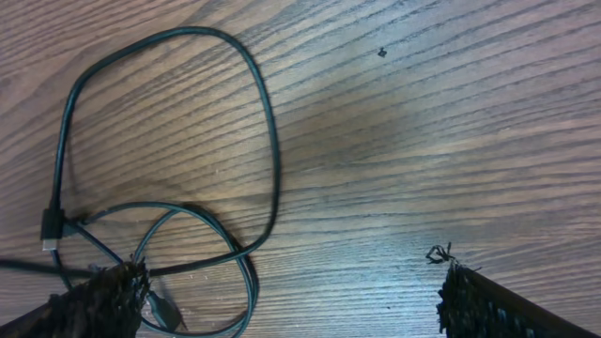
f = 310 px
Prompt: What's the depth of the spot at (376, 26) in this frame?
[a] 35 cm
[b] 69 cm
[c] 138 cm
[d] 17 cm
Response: d

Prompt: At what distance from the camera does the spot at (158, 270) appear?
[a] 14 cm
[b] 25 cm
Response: b

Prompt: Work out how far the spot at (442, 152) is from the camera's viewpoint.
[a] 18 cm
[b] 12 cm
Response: a

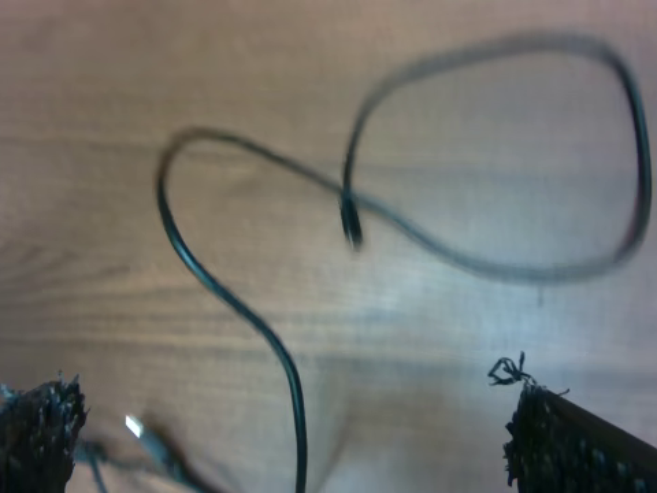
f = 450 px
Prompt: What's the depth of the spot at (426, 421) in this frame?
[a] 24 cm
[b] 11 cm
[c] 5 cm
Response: a

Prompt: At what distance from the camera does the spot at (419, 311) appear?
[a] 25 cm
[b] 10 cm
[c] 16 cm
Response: a

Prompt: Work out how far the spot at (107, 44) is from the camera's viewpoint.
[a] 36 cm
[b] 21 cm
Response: a

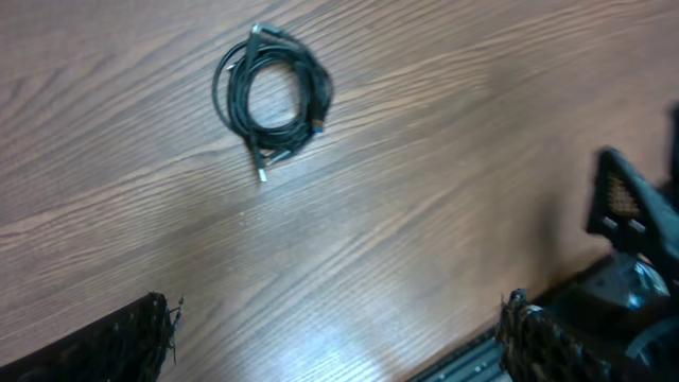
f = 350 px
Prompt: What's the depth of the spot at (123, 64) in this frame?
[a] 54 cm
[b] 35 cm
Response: b

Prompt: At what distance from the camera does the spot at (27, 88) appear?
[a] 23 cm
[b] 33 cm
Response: b

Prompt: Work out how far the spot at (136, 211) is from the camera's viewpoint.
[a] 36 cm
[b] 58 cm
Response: a

